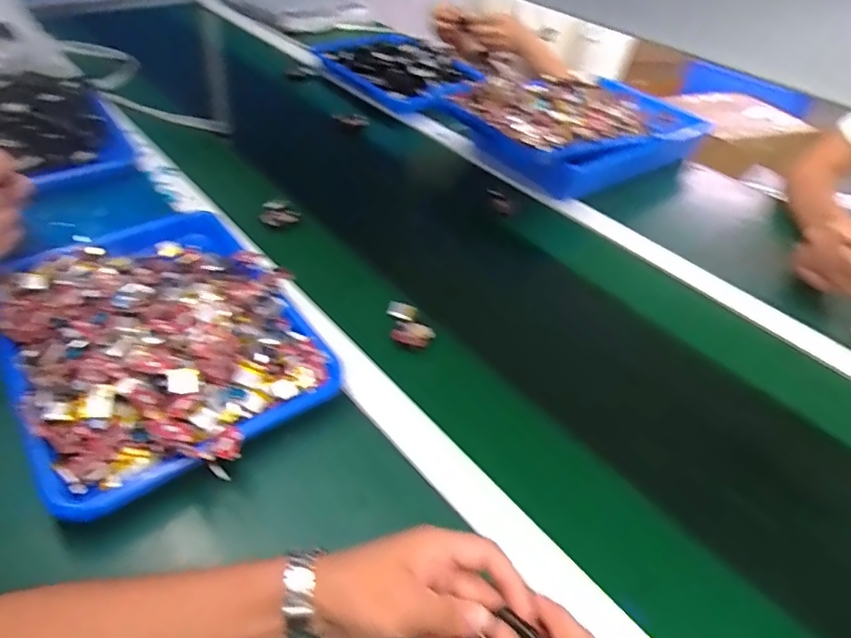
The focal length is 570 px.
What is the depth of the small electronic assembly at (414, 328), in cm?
61.8
